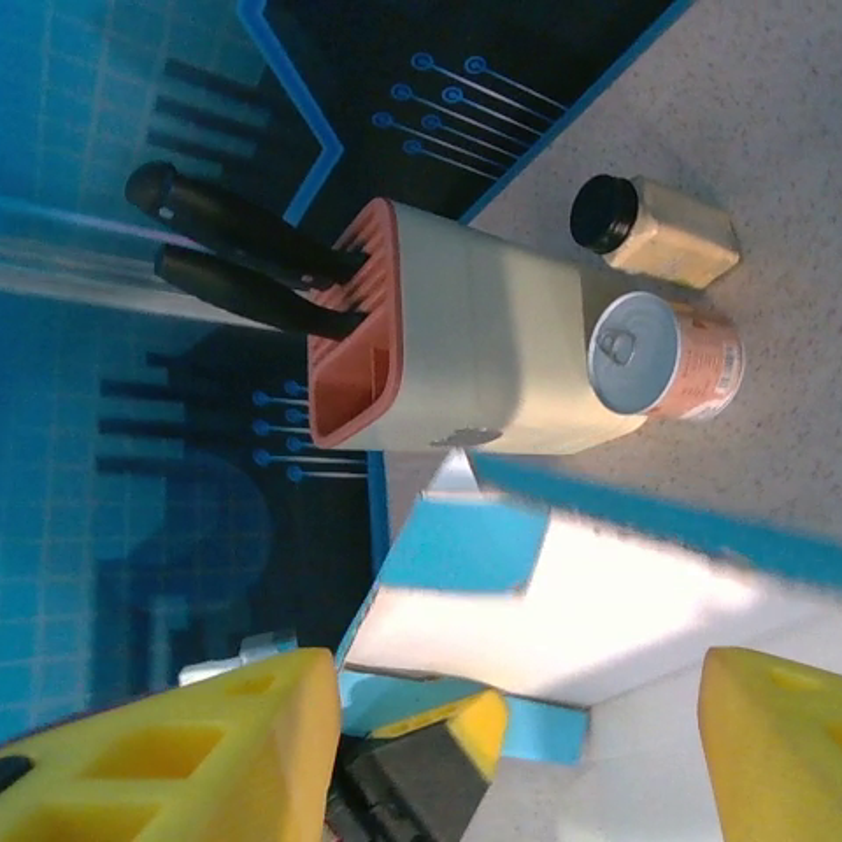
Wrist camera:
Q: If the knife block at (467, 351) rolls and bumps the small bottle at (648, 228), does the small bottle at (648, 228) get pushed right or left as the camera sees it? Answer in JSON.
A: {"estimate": "right"}
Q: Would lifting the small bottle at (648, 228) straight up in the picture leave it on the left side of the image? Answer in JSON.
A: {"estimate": "no"}
